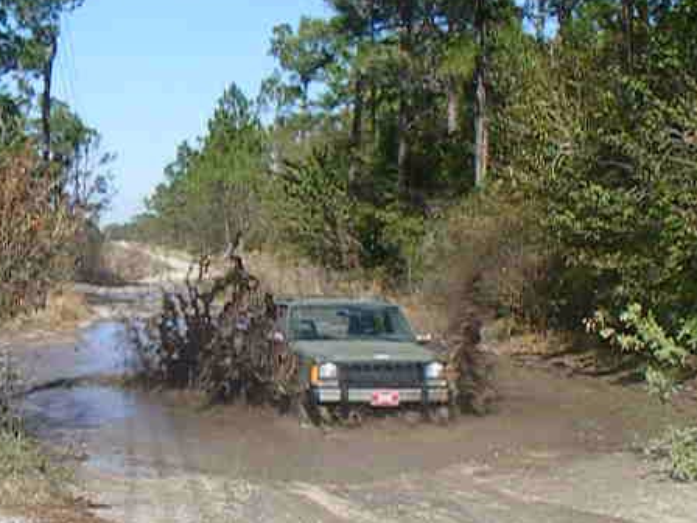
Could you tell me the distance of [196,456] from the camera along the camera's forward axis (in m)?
12.6

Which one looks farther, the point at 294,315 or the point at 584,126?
the point at 584,126

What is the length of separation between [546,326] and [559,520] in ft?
59.0

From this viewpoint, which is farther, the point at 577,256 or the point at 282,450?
the point at 577,256

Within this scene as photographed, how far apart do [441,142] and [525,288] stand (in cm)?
1695

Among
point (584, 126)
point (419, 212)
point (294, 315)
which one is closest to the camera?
point (294, 315)

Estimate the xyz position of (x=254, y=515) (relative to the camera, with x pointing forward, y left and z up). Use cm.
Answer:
(901, 71, -192)

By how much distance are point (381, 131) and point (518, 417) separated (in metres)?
32.7

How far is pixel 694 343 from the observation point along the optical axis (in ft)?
35.3

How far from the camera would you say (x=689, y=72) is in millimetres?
21626

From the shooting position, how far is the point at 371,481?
10.9 metres

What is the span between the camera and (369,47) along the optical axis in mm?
39268

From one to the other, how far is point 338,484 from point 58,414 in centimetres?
636

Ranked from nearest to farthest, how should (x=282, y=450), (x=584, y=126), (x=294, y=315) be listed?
(x=282, y=450)
(x=294, y=315)
(x=584, y=126)

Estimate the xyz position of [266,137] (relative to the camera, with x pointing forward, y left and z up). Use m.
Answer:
(67.09, 4.55, 6.88)

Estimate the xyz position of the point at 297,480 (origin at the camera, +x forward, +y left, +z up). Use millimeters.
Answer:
(11059, 468, -2024)

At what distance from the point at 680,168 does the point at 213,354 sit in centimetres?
723

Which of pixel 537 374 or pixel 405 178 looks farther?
pixel 405 178

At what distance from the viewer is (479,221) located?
89.2ft

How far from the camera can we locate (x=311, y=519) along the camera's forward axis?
8.96 meters

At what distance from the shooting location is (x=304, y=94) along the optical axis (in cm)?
4668

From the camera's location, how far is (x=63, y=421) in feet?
50.1

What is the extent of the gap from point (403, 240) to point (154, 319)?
22.5m
